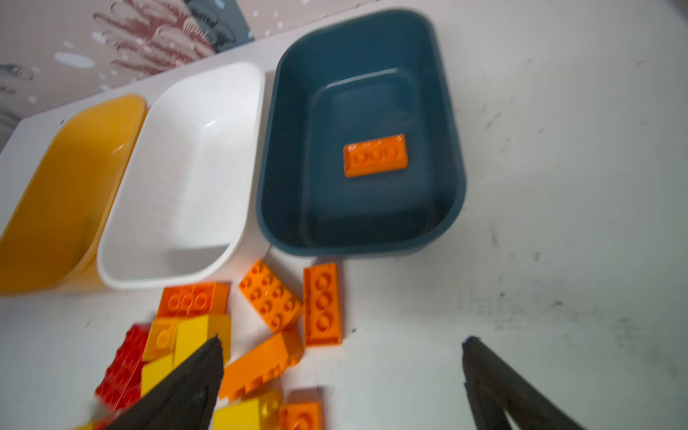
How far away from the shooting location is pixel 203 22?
43.0 cm

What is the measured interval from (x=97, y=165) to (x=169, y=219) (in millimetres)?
197

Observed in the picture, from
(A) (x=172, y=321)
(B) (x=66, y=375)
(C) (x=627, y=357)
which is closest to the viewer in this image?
(C) (x=627, y=357)

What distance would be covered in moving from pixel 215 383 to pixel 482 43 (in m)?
0.385

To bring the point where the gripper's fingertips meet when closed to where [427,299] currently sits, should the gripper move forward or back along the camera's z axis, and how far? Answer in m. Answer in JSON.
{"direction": "forward", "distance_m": 0.109}

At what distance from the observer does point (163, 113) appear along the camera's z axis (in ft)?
1.032

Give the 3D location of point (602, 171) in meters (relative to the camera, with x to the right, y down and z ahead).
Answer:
(0.222, -0.033, 0.205)

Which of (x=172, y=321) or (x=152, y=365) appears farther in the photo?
(x=172, y=321)

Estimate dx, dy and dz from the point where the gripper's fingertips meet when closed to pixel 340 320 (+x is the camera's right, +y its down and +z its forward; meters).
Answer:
(-0.002, 0.036, 0.113)

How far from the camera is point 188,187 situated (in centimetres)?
32.1

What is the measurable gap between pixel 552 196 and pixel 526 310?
0.095 metres

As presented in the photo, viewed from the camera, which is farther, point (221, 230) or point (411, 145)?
point (221, 230)

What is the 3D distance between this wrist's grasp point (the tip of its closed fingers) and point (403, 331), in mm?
124

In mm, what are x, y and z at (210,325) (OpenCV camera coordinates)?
(-119, 95, 217)

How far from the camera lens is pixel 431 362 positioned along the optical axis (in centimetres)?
18.8

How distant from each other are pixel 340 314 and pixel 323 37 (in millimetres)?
275

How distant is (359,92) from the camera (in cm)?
30.3

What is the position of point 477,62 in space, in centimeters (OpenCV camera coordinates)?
(15.7, -16.2, 27.9)

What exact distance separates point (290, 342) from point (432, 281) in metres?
0.129

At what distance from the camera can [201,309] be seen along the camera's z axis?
0.234m

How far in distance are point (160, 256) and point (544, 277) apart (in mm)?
378

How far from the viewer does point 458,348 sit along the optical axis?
0.186m

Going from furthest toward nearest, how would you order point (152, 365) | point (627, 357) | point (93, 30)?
point (93, 30), point (152, 365), point (627, 357)

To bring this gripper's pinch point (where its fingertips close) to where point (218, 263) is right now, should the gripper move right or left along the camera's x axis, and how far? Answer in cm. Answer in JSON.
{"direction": "left", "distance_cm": 10.0}

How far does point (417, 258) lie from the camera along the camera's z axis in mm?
218

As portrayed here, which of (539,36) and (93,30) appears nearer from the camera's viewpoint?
(539,36)

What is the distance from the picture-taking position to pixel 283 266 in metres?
0.250
